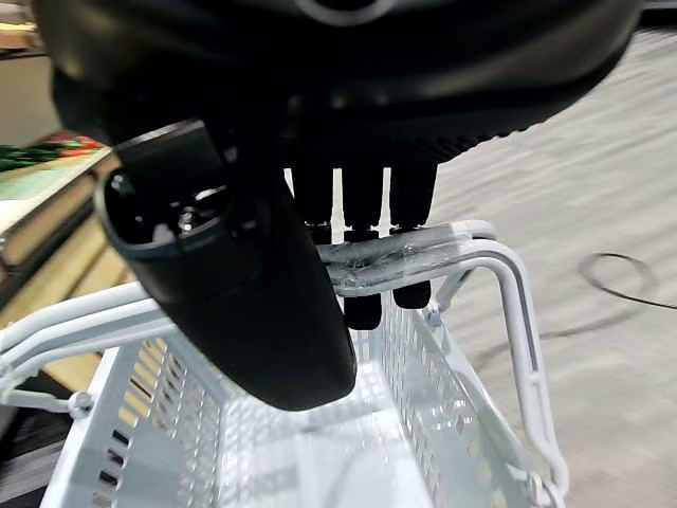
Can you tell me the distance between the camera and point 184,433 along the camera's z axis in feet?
0.988

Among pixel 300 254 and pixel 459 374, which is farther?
pixel 459 374

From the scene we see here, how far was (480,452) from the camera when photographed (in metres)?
0.190

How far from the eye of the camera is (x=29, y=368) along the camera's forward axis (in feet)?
0.400

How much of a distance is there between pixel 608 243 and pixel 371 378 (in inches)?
39.37

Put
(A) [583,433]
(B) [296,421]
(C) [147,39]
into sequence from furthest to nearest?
(A) [583,433] → (B) [296,421] → (C) [147,39]

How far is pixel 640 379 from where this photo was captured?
26.04 inches

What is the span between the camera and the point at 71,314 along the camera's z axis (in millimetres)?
122

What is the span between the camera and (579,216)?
1120 mm

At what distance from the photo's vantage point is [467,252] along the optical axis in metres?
0.117

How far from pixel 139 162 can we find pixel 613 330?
1027 mm

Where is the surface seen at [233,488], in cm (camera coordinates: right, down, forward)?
(-12.1, 26.0, 36.7)

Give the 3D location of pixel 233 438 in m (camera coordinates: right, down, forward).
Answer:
(-0.119, 0.200, 0.362)

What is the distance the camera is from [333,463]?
0.340 metres

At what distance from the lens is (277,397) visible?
88mm

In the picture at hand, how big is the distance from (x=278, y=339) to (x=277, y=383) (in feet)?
0.057

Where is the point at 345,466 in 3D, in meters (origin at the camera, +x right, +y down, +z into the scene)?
(0.008, 0.214, 0.335)

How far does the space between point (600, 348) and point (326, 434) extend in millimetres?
743

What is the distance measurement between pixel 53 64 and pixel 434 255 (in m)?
0.107

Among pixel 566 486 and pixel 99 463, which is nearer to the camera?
pixel 566 486

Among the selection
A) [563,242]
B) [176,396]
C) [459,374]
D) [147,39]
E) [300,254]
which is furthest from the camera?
[563,242]

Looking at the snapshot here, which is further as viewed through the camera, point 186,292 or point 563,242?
point 563,242

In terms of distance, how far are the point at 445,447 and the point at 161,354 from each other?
0.855ft
